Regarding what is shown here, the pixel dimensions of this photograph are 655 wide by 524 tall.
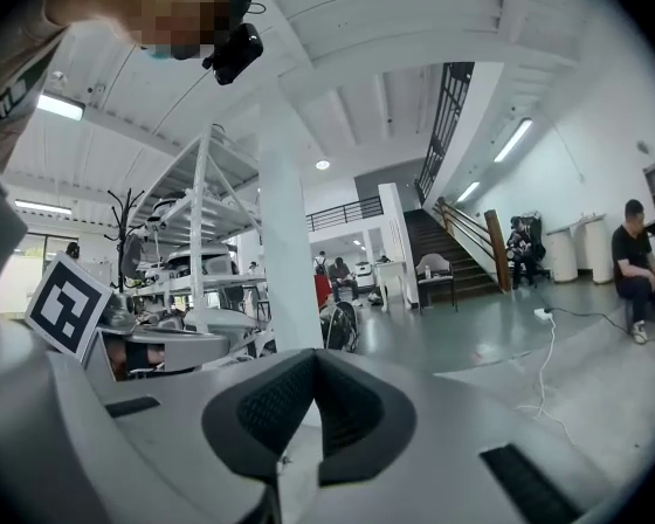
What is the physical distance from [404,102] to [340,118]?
1904 millimetres

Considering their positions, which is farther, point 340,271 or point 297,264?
point 340,271

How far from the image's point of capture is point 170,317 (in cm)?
102.3

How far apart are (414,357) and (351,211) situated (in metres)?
5.772

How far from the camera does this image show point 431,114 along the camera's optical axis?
13.392 ft

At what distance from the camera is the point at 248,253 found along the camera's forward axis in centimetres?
619.6

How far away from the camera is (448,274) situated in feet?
6.455

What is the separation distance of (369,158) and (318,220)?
295.8 cm

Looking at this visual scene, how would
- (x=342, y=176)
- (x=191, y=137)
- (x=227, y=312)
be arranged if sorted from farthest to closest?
(x=342, y=176) > (x=191, y=137) > (x=227, y=312)

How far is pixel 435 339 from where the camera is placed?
3.962 feet

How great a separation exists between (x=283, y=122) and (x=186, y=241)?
120.0 centimetres

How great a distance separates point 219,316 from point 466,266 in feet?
11.418

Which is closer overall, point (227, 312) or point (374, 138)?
point (227, 312)

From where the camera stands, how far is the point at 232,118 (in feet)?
4.066

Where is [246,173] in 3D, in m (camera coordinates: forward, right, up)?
(1.160, -0.606, 0.662)

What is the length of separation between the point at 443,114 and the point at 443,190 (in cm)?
166.9

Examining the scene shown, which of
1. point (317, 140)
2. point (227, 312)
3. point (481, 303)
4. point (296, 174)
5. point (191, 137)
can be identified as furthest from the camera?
point (317, 140)

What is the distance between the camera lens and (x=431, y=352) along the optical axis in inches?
40.76

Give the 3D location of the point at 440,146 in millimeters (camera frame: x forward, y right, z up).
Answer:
(3189, 2584, 2585)

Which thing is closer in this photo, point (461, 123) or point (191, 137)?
point (191, 137)

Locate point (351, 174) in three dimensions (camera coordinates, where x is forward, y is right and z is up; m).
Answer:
(5.949, 0.884, 3.143)

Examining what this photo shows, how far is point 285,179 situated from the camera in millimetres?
1043

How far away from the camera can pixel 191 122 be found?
1247 millimetres
